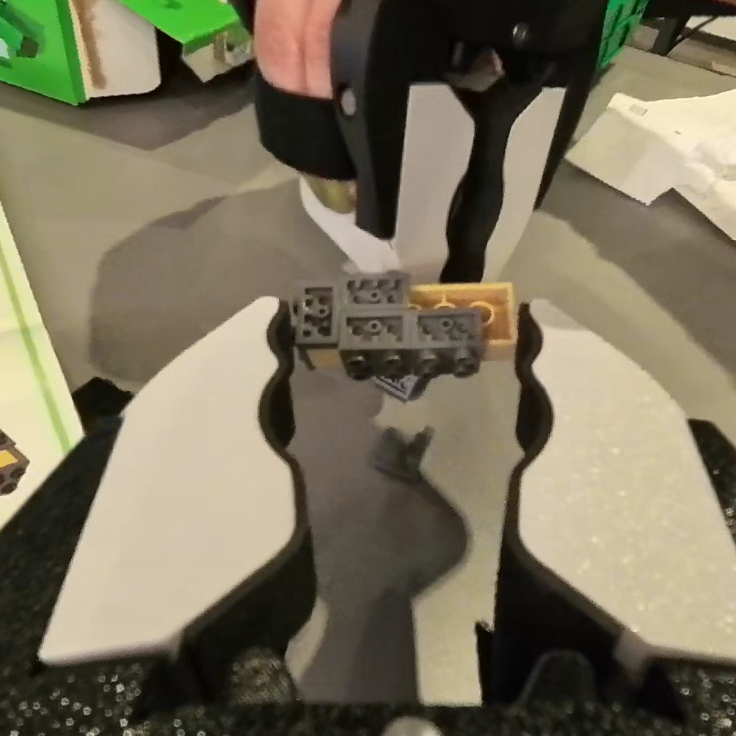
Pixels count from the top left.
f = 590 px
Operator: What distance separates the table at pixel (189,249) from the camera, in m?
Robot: The depth is 0.265 metres.
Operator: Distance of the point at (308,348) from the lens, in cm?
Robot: It's 13.3 centimetres away.
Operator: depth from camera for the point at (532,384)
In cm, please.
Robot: Roughly 10.0 centimetres from the viewpoint.
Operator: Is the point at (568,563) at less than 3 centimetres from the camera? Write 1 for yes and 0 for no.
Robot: 0
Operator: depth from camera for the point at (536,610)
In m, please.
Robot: The camera is 0.072 metres from the point at (536,610).
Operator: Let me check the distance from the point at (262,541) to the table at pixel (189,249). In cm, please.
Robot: I'd say 21.5 centimetres.
